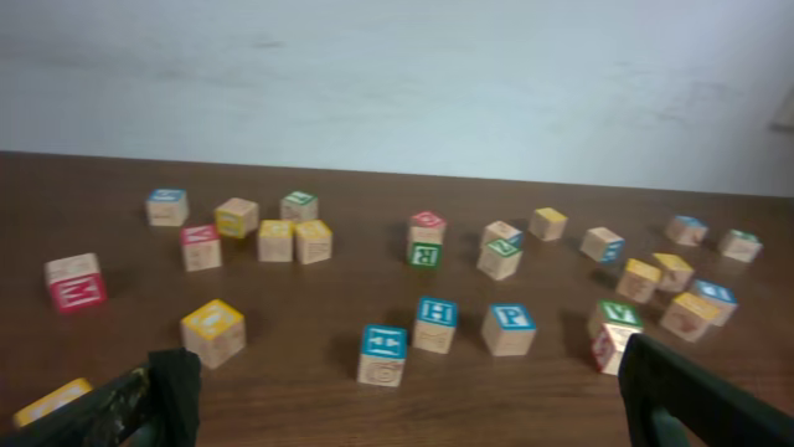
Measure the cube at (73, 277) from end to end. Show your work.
True span ≈ 3.9 cm
Endpoints: (68, 259), (82, 307)
Span in pixels = √((82 − 68)² + (307 − 259)²) = 50 px
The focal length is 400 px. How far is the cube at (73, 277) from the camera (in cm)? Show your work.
Distance = focal length × true span ÷ span in pixels = 400 × 3.9 ÷ 50 = 31.2 cm
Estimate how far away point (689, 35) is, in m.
0.61
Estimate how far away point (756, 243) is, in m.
0.53
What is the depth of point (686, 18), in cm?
59.7
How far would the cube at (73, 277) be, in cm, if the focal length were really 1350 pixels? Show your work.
Distance = focal length × true span ÷ span in pixels = 1350 × 3.9 ÷ 50 = 105.3 cm
